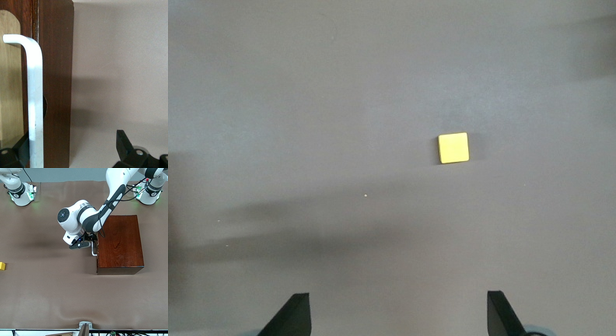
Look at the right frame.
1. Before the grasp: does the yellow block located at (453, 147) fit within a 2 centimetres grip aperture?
no
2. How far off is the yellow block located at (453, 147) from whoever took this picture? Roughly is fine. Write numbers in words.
fifty-three centimetres
